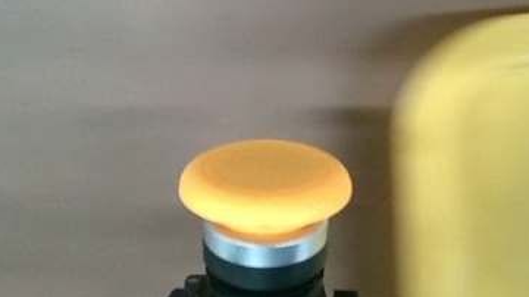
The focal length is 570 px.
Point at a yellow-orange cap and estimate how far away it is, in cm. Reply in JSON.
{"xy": [263, 191], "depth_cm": 12.5}
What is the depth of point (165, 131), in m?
0.209
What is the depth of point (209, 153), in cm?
14.0
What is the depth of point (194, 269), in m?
0.228
